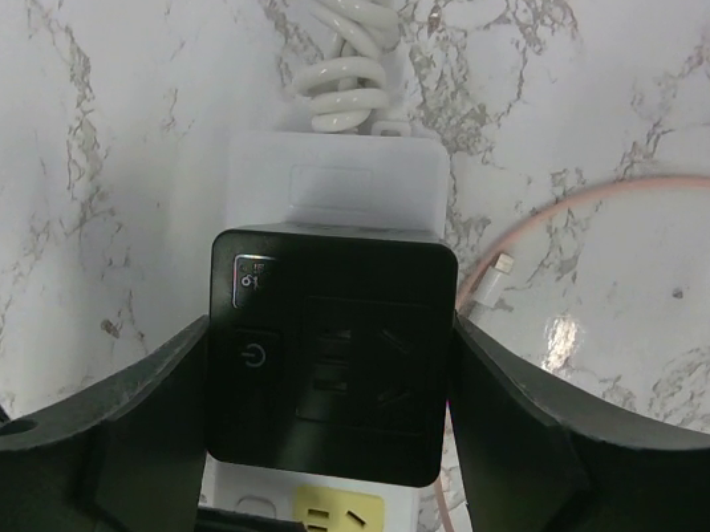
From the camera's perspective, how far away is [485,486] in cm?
10.7

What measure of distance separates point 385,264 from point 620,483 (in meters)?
0.07

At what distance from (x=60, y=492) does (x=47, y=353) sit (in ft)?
0.70

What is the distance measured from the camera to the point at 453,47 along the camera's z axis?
0.644 ft

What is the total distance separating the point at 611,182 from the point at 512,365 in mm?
119

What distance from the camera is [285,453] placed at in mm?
126

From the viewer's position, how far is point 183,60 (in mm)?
216

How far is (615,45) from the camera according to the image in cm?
18.7

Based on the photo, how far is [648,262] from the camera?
0.632 feet

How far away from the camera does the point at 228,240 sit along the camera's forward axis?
0.12m

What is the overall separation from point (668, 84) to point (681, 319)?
0.278 ft

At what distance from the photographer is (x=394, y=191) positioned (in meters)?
0.19

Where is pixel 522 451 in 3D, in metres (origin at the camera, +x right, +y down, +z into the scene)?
(0.027, 0.030, 0.086)

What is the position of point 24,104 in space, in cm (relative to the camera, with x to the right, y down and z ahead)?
(-15.3, -7.5, 23.1)

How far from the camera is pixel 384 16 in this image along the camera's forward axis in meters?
0.19

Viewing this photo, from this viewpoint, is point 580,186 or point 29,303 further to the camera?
point 29,303

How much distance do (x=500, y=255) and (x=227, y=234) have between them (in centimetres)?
11.7

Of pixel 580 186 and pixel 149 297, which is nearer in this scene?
pixel 580 186

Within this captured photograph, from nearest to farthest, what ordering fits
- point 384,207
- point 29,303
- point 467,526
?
point 384,207, point 467,526, point 29,303

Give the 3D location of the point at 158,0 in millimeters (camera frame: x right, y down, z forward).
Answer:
(-84, -113, 215)

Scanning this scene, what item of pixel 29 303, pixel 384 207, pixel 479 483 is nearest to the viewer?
pixel 479 483

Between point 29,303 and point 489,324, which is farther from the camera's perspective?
point 29,303

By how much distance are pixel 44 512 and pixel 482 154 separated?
17.8 cm
